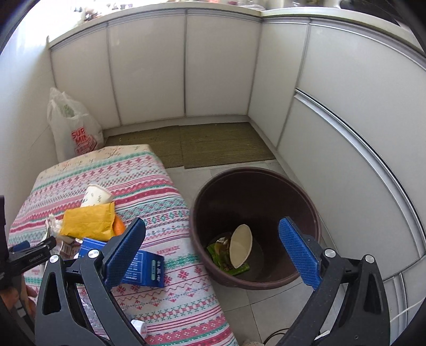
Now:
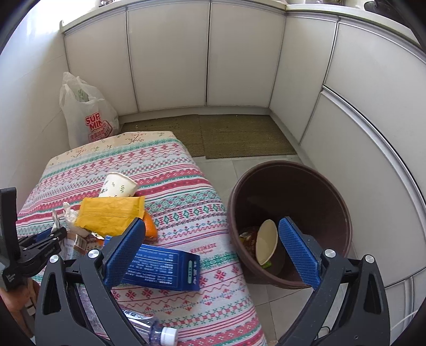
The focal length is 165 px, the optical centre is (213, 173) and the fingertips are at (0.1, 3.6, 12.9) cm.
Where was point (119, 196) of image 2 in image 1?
[96, 205]
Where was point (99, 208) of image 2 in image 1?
[79, 216]
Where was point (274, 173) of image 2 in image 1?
[240, 179]
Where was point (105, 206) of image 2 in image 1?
[83, 214]
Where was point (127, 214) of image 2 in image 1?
[101, 219]
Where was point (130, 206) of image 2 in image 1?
[103, 212]
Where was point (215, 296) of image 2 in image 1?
[179, 294]
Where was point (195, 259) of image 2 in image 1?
[159, 259]
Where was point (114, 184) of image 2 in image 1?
[93, 195]
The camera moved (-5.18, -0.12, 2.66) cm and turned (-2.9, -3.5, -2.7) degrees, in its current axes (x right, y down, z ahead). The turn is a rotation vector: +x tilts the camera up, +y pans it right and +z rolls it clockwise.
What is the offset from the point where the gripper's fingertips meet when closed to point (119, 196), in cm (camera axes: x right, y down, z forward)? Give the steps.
In image 1: (96, 205)
Lens distortion: too large to triangulate
Depth by eye: about 24.9 cm
Right of the camera: about -16.1 cm
Down from the camera: about 3.9 cm
From the fingertips = (right, down, depth) - fingertips = (-16.1, 3.9, 24.9) - (0.1, 3.6, 12.9) = (-16.2, 0.3, 12.0) cm
Between the fingers? no
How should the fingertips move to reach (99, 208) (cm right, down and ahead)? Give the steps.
In image 1: (79, 216)
Lens distortion: too large to triangulate
Depth by eye: about 21.7 cm
Right of the camera: about -18.4 cm
Down from the camera: about 5.7 cm
From the fingertips = (right, down, depth) - fingertips = (-18.4, 5.7, 21.7) - (0.1, 3.6, 12.9) = (-18.5, 2.1, 8.8) cm
Between the fingers? no
